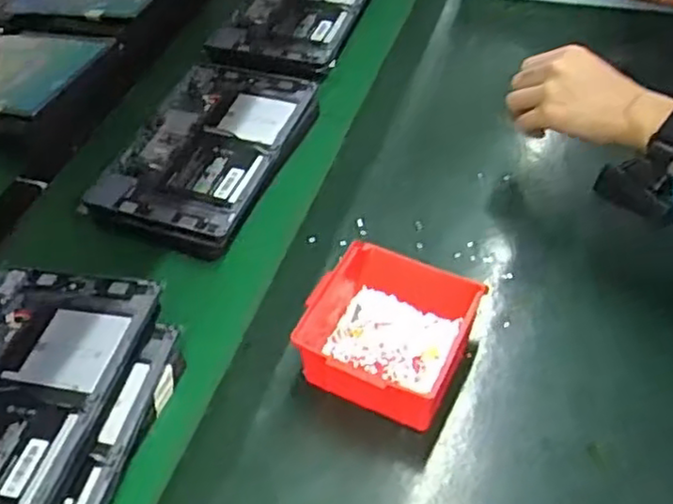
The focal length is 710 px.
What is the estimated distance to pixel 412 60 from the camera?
936mm

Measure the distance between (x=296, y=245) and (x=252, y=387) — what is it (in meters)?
0.160

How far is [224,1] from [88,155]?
14.69 inches

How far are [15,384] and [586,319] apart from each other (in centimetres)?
48.8

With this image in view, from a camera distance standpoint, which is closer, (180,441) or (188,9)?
(180,441)

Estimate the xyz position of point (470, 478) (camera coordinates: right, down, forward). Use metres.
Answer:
(0.102, 0.172, 0.539)

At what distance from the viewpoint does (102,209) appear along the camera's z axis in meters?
0.737

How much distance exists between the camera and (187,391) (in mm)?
600

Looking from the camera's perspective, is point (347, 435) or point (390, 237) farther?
point (390, 237)

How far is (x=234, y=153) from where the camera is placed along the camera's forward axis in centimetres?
78.0

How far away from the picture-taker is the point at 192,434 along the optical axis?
571mm

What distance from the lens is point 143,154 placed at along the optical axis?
0.786m

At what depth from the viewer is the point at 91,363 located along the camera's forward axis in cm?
56.5

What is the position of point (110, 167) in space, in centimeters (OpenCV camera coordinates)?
(-24.8, -9.3, 77.8)

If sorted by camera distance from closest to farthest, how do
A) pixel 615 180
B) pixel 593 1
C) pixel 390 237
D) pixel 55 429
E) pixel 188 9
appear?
pixel 55 429
pixel 615 180
pixel 390 237
pixel 593 1
pixel 188 9

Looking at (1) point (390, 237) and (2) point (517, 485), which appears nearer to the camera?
(2) point (517, 485)

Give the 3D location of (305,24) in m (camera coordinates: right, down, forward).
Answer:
(-0.043, -0.311, 0.966)

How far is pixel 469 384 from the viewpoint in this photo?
1.924 feet

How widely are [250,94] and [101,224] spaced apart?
0.252 m

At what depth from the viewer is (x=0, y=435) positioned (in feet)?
1.731

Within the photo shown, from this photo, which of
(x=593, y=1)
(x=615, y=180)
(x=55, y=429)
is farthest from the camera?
(x=593, y=1)

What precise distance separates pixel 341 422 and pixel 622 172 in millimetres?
340

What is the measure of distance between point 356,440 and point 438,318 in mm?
130
